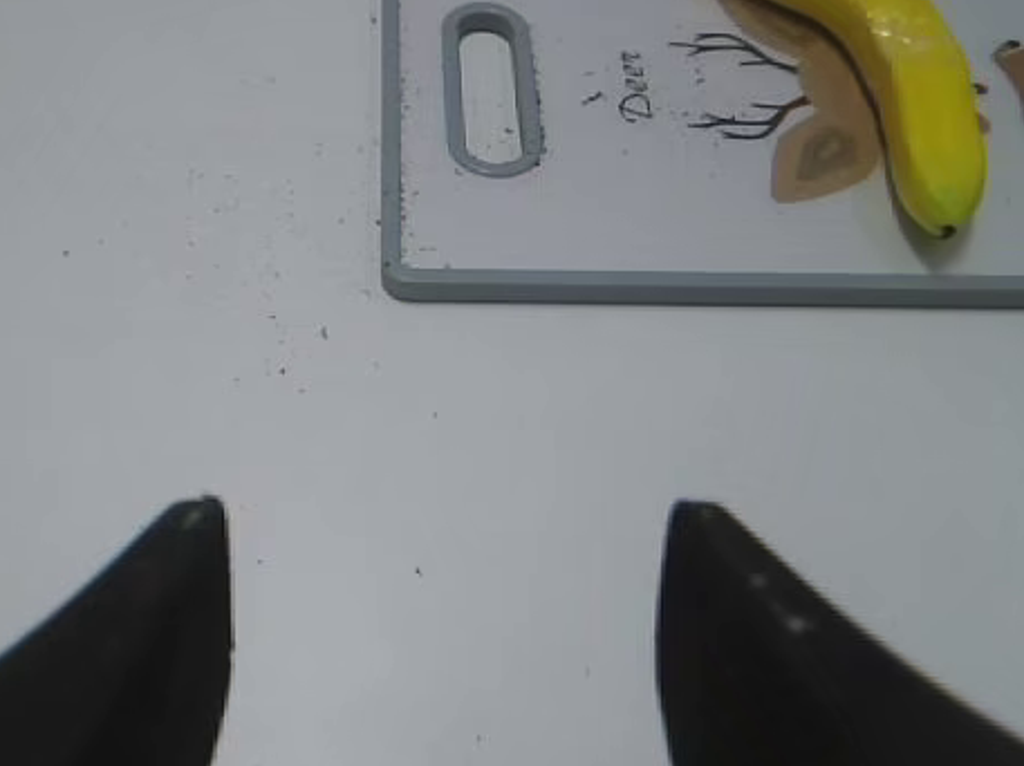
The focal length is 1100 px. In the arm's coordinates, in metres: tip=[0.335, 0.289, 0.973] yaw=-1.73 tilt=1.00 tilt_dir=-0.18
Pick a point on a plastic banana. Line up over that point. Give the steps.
Plastic banana: pixel (904, 52)
Spot straight below the gripper: below the picture
Gap right in the picture: about 0.196 m
Gap up in the picture: about 0.305 m
Picture right, in the arm's axes = (cos(yaw), sin(yaw)) = (cos(-1.73), sin(-1.73)) = (-0.159, -0.987)
Picture up, in the arm's axes = (-sin(yaw), cos(yaw)) = (0.987, -0.159)
Move = gap right * picture right + gap up * picture up = 0.196 * (-0.159, -0.987) + 0.305 * (0.987, -0.159) = (0.270, -0.242) m
New position = tip + move = (0.335, 0.289) + (0.270, -0.242) = (0.605, 0.047) m
Distance to move = sqrt(0.270^2 + (-0.242)^2) = 0.363 m
Already lined up (within 0.02 m)? 0.363 >= 0.02, so no
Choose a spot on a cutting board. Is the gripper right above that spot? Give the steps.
Cutting board: pixel (655, 164)
Spot straight below the gripper: below the picture
Gap right in the picture: about 0.097 m
Gap up in the picture: about 0.269 m
Picture right, in the arm's axes = (cos(yaw), sin(yaw)) = (cos(-1.73), sin(-1.73)) = (-0.159, -0.987)
Picture up, in the arm's axes = (-sin(yaw), cos(yaw)) = (0.987, -0.159)
Move = gap right * picture right + gap up * picture up = 0.097 * (-0.159, -0.987) + 0.269 * (0.987, -0.159) = (0.250, -0.139) m
New position = tip + move = (0.335, 0.289) + (0.250, -0.139) = (0.585, 0.150) m
Distance to move = sqrt(0.250^2 + (-0.139)^2) = 0.286 m
Lined up (within 0.02 m)? 0.286 >= 0.02, so no
